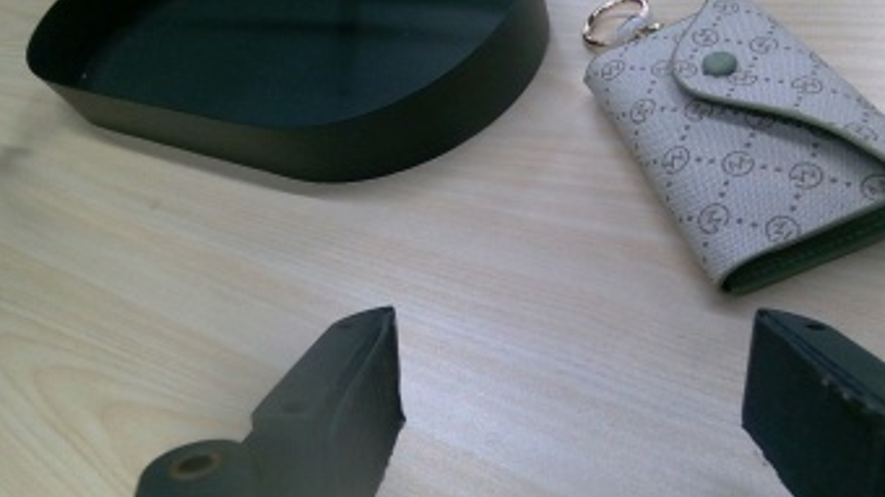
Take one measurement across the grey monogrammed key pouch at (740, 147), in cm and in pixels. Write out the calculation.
Actual size ≈ 6.0 cm
Edge pixels: (662, 197), (844, 81)
Size in the image = √((844 − 662)² + (197 − 81)²) = 216 px
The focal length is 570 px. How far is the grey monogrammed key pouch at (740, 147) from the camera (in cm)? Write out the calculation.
Distance from the camera = focal length × actual size / size in the image = 570 × 6.0 / 216 = 15.8 cm
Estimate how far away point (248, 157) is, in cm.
23.3
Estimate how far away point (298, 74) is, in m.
0.269
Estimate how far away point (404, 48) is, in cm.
25.7
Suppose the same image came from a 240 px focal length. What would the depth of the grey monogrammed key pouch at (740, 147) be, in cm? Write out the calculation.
Distance from the camera = focal length × actual size / size in the image = 240 × 6.0 / 216 = 6.7 cm
